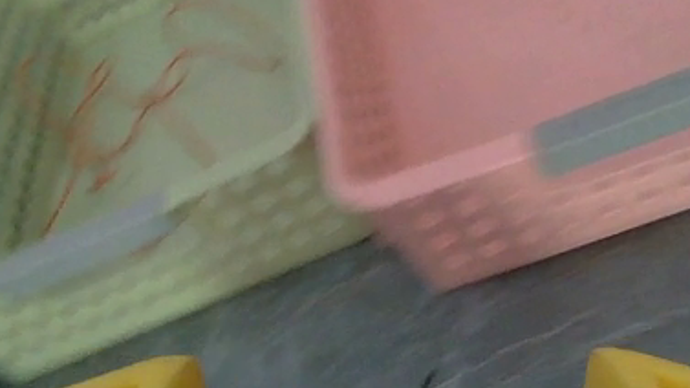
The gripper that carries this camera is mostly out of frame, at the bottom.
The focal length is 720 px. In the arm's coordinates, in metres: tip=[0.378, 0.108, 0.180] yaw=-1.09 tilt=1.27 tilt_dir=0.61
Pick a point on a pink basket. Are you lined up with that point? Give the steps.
Pink basket: pixel (674, 182)
Spot straight below the gripper: below the picture
Gap right in the picture ≈ 0.053 m
Gap up in the picture ≈ 0.118 m
Picture right, in the arm's axes = (cos(yaw), sin(yaw)) = (cos(-1.09), sin(-1.09)) = (0.462, -0.887)
Picture up, in the arm's axes = (-sin(yaw), cos(yaw)) = (0.887, 0.462)
Move = gap right * picture right + gap up * picture up = 0.053 * (0.462, -0.887) + 0.118 * (0.887, 0.462) = (0.129, 0.008) m
New position = tip + move = (0.378, 0.108) + (0.129, 0.008) = (0.507, 0.116) m
Distance to move = sqrt(0.129^2 + 0.008^2) = 0.129 m
Lined up (within 0.02 m)? 0.129 >= 0.02, so no
